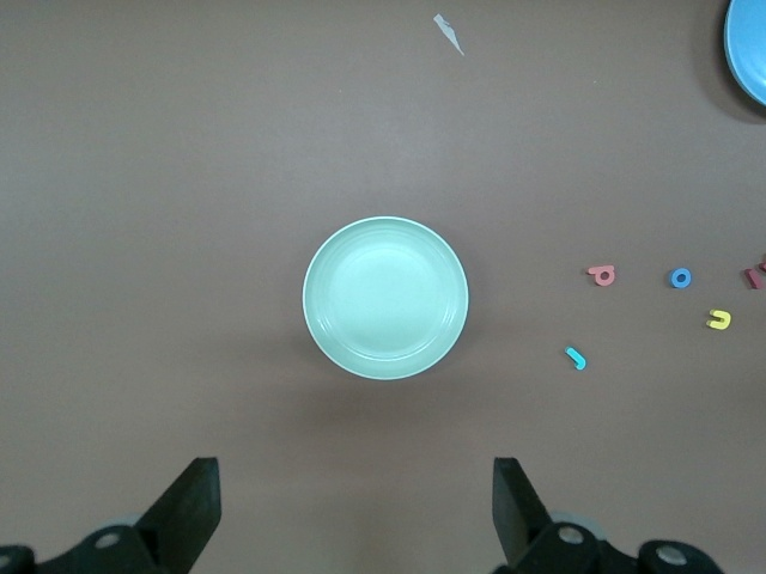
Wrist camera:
the green plate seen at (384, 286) alignment move from the tool axis (mm; positive means right and up) = 7, 33
the green plate distance from lens (mm) = 573
